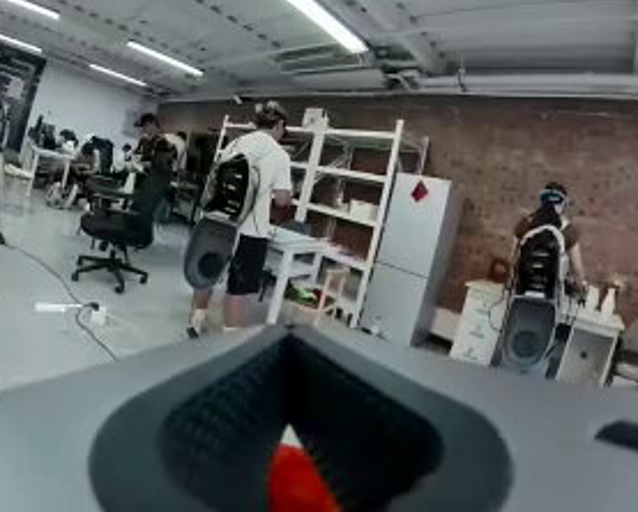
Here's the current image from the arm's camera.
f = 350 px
The range from the camera to point x=447, y=247 is 3.13 meters.
The z-distance from the camera to point x=90, y=261 is 2.69 meters.
The image puts point x=443, y=321 at a depth of 3.34 meters.
Between point x=528, y=44 and point x=95, y=109, the more distant from the lens is point x=95, y=109.
The real-world distance between point x=381, y=247 and point x=12, y=14 is approximately 6.17 meters.
